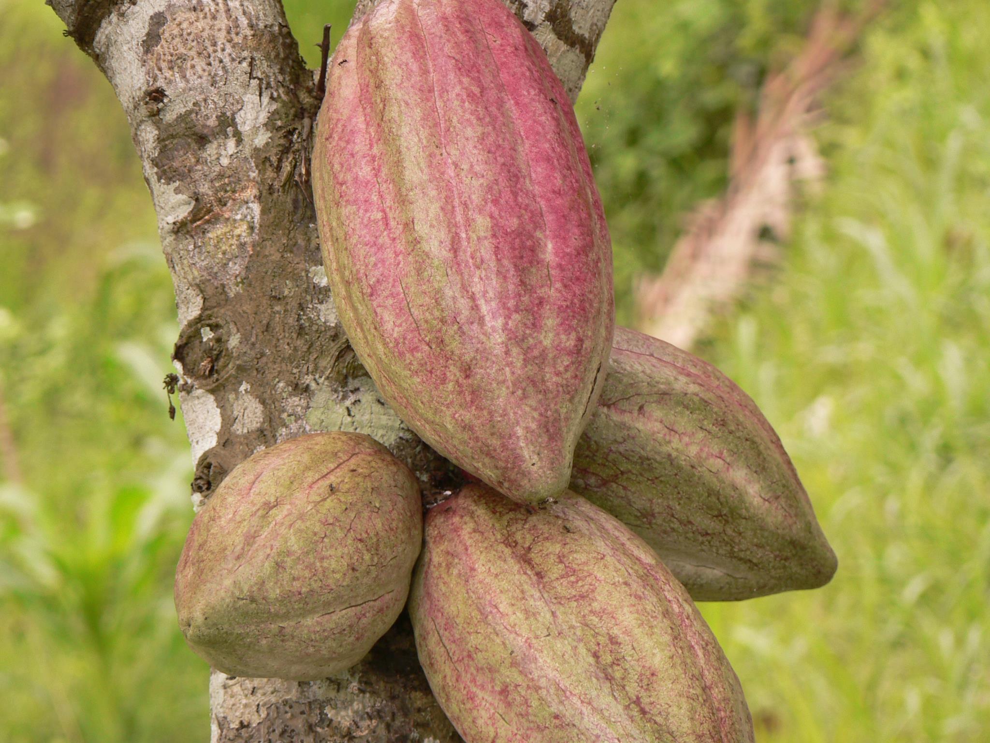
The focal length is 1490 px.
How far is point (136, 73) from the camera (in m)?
0.527
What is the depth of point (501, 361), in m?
0.451
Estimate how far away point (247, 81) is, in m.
0.523
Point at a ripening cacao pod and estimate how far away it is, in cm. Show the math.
Pixel: (699, 477)
Edges: (610, 365), (794, 587)
Size in pixels = sqrt((794 - 610)^2 + (587 - 365)^2) = 288 px
Real size: about 10.2 cm
Depth = focal length * real size / size in pixels = 1490 * 10.2 / 288 = 52.8 cm
